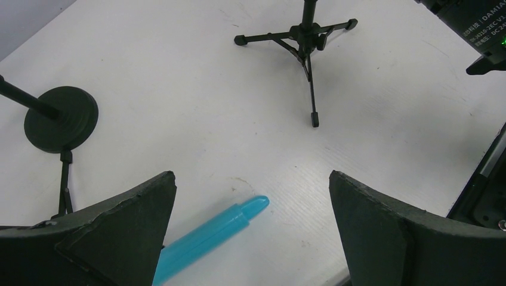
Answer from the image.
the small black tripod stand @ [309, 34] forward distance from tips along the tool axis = 24.2 cm.
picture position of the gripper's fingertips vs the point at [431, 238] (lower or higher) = Higher.
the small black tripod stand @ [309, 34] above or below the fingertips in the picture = Above.
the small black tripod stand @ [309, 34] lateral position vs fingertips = Right: 6.9 cm.
